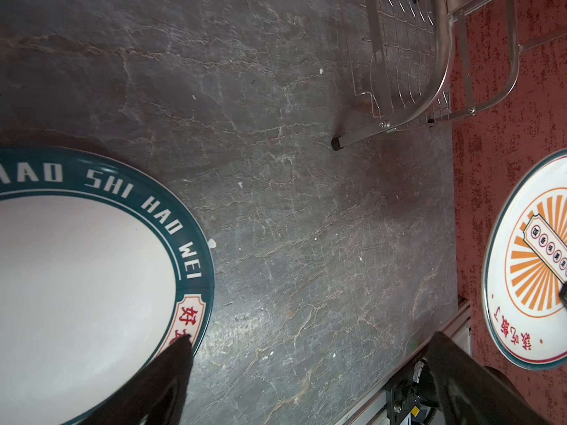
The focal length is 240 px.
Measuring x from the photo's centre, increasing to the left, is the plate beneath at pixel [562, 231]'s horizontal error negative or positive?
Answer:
Negative
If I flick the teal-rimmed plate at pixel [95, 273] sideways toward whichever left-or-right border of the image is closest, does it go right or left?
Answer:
Left
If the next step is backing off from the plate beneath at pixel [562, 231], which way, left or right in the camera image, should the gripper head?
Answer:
Left
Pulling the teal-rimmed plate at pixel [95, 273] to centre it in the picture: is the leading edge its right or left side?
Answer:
Right
